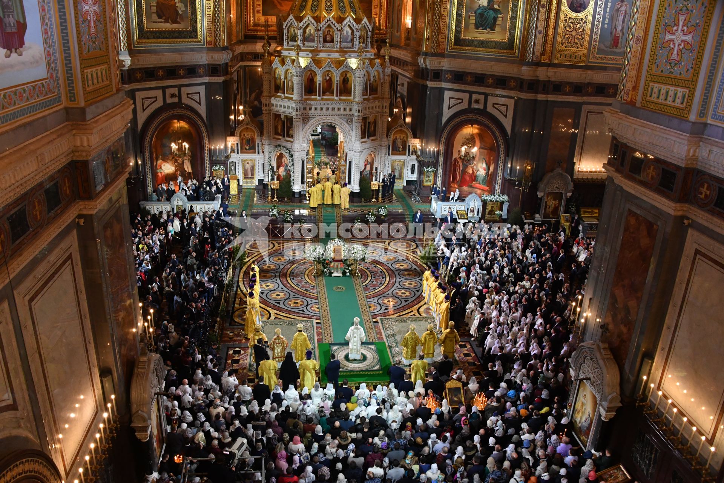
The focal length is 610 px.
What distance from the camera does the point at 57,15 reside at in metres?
8.06

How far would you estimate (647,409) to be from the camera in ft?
34.8

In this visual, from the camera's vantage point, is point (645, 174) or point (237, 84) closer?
point (645, 174)

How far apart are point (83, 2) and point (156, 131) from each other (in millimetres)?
17375

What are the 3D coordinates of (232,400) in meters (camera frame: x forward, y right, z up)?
(12.64, -2.68, -3.30)

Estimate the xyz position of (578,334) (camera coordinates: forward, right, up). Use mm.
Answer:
(13867, 4917, -2105)

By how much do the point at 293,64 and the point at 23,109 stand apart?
68.9 feet

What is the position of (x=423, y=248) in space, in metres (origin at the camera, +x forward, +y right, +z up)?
(22.98, 2.31, -0.25)

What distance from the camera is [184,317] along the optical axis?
1526 centimetres

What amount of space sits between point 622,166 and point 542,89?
13887mm

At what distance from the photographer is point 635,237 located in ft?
35.7

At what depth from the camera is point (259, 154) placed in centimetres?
2903

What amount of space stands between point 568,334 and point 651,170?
18.8 ft

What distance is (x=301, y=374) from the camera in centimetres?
1395

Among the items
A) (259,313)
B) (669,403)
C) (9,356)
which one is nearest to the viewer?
(9,356)

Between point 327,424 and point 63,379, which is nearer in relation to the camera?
point 63,379

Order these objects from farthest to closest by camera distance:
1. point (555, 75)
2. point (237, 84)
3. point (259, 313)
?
point (237, 84), point (555, 75), point (259, 313)

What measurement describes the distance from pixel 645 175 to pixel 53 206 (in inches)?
367

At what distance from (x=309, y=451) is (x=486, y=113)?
61.3 ft

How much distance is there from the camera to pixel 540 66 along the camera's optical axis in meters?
23.8

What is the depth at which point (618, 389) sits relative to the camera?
10.9 metres

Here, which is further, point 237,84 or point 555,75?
point 237,84

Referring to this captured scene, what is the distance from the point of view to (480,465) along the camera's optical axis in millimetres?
10773
